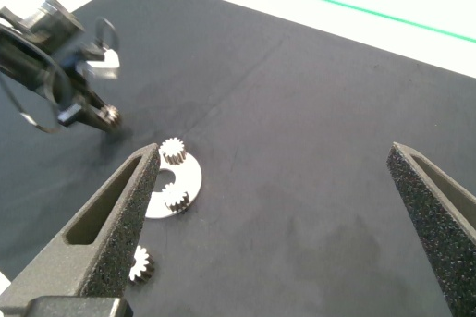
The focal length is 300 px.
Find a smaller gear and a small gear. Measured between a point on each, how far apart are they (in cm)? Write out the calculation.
Smaller gear: at (142, 268), depth ≈ 42.6 cm
Small gear: at (173, 152), depth ≈ 52.3 cm
Offset in the image plane ≈ 17.2 cm
Depth offset = 52.3 − 42.6 = 9.7 cm
Straight-line distance = √(offset in the image plane² + depth offset²) = √(17.2² + 9.7²) = 19.7 cm
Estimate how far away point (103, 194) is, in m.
0.095
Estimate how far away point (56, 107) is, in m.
0.474
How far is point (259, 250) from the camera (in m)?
0.453
